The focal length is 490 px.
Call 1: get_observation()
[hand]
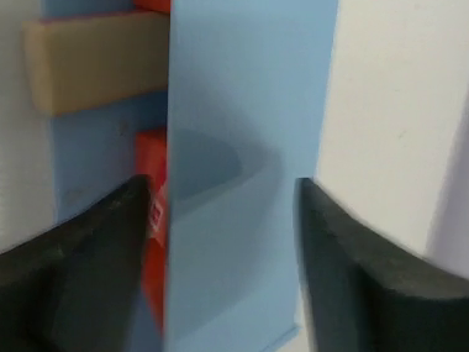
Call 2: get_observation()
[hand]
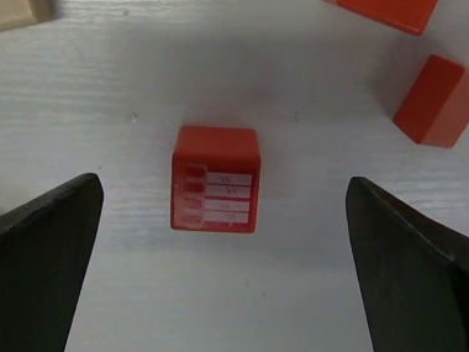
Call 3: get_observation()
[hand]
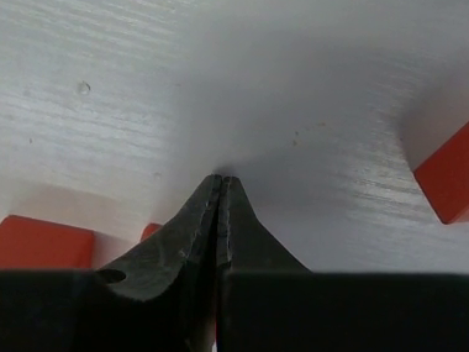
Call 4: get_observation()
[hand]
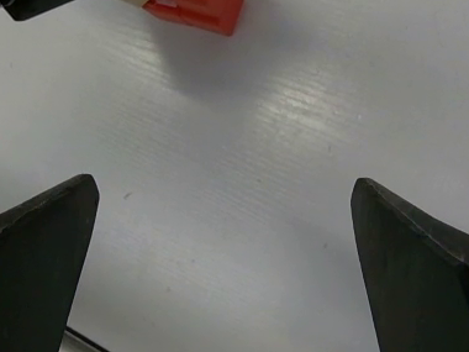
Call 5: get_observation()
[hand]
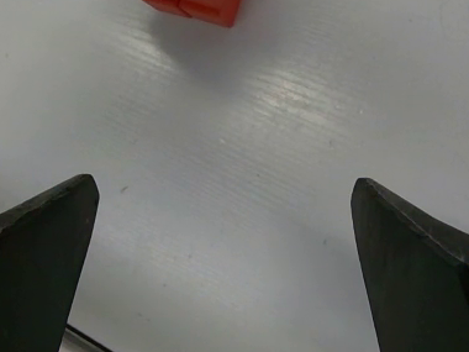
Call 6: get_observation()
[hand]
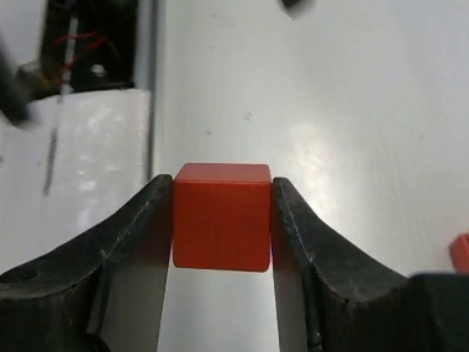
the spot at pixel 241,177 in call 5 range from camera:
0.326 m
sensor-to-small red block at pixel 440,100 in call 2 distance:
0.161 m
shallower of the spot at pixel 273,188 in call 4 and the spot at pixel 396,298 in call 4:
the spot at pixel 396,298 in call 4
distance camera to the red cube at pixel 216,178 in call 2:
0.164 m
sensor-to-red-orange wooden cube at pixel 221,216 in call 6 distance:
0.145 m
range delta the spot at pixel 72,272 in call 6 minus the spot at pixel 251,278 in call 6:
-0.322 m
